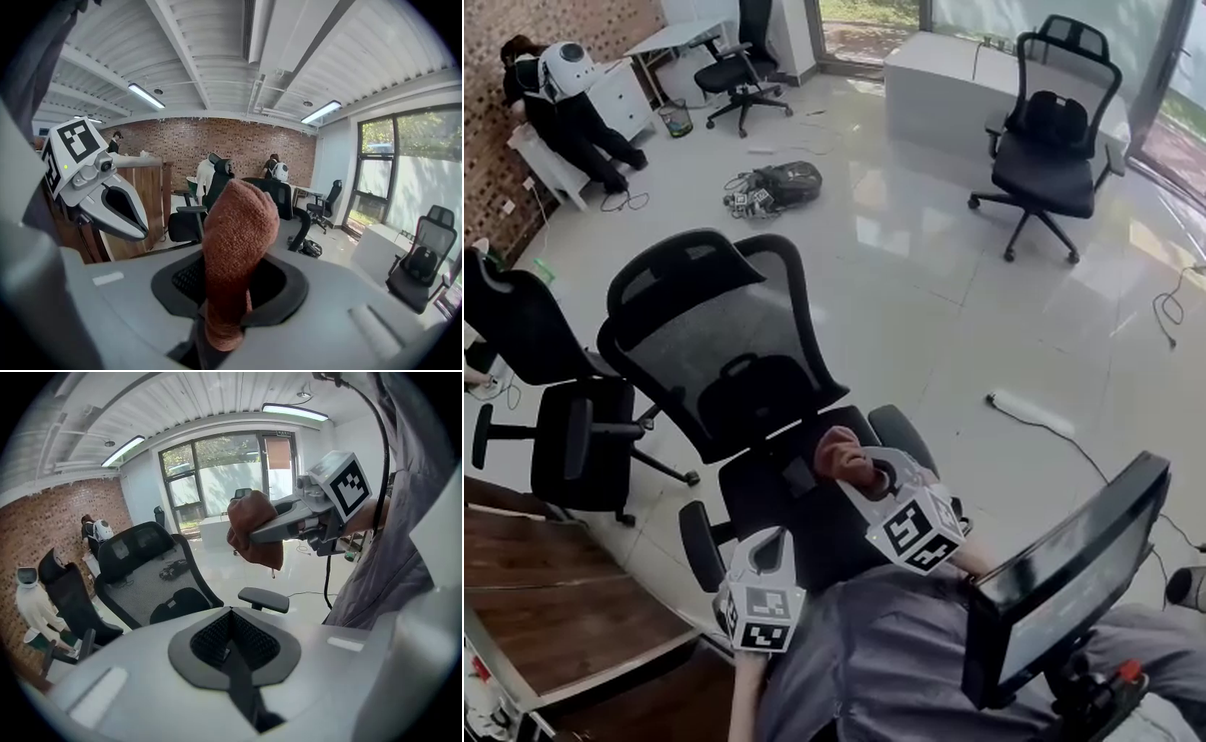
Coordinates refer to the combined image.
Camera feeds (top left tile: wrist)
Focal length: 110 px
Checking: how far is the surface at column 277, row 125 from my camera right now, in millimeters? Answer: Around 2912 mm.
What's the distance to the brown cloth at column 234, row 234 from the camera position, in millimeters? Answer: Around 68 mm.
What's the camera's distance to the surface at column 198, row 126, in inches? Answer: Around 117.9 in.
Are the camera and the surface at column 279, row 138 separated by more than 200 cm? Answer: Yes.
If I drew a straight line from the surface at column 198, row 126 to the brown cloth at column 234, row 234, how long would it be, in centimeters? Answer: Around 353.5 cm.
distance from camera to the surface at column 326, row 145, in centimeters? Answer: Around 253.3 cm.
